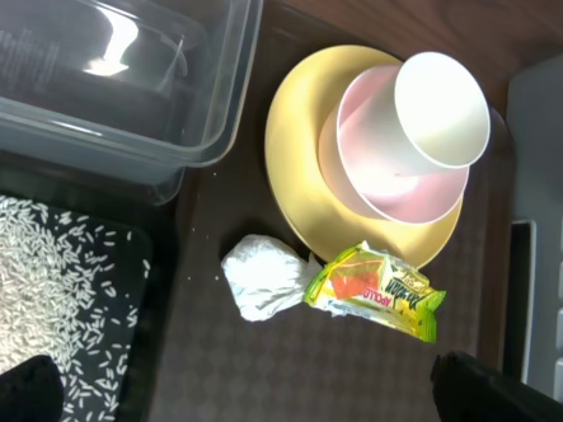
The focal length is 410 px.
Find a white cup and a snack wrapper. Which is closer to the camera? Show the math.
White cup: pixel (414, 131), depth ≈ 26.5 cm
Snack wrapper: pixel (370, 286), depth ≈ 29.2 cm
Depths: 26.5 < 29.2
Closer to the camera: white cup
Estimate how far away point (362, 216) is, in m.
0.33
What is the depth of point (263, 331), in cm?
29.1
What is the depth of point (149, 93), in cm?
28.1
